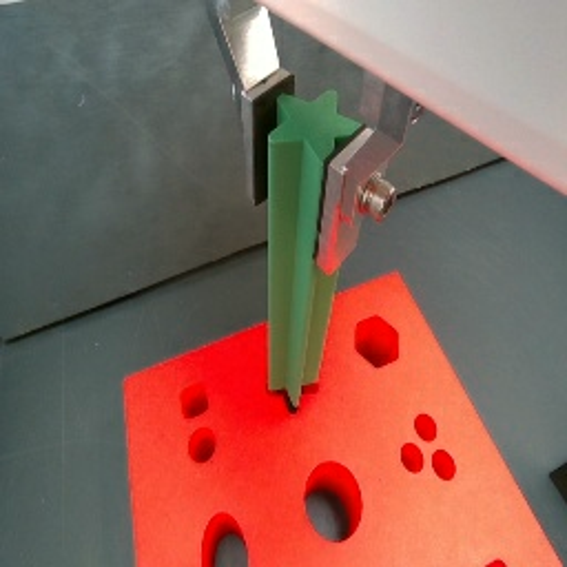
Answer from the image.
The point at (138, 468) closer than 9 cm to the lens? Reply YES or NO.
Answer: NO.
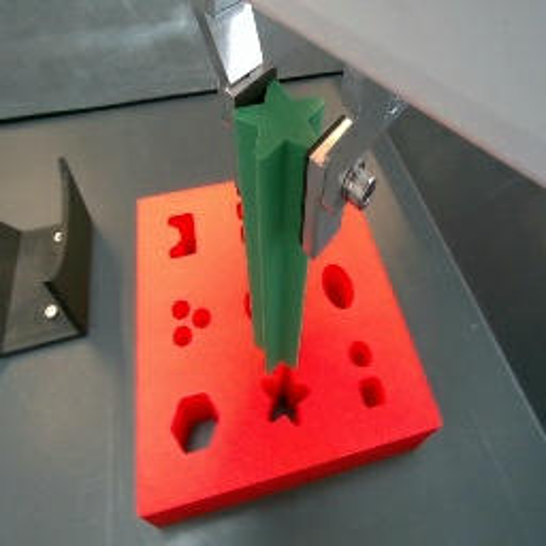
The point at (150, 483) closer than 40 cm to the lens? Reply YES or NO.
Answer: YES.
